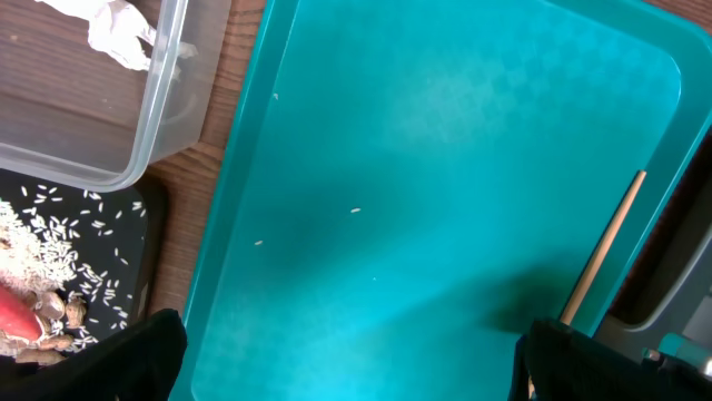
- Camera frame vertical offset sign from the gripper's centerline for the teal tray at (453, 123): Up
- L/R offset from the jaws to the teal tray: Right 6.8 centimetres
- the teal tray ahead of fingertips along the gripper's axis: 17.9 centimetres
